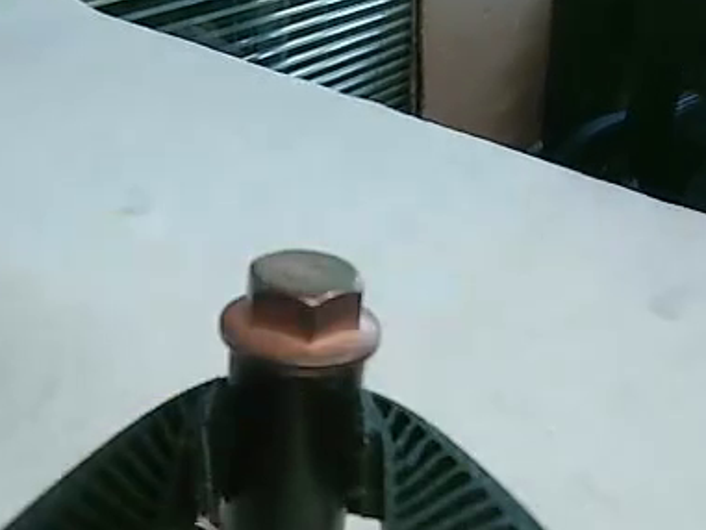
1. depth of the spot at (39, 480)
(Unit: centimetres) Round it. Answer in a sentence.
From where the picture was taken, the spot at (39, 480) is about 27 centimetres away.
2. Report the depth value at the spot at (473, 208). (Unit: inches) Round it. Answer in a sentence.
Relative to the camera, the spot at (473, 208) sits at a depth of 17 inches.
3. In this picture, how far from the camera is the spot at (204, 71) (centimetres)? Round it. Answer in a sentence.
The distance from the camera to the spot at (204, 71) is 58 centimetres.
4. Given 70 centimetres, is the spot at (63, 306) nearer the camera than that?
Yes.
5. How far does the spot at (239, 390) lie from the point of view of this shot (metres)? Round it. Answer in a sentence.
The range from the camera to the spot at (239, 390) is 0.12 metres.
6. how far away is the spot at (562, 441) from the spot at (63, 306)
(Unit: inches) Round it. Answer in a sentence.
In the real scene, the spot at (63, 306) and the spot at (562, 441) are separated by 8 inches, point to point.
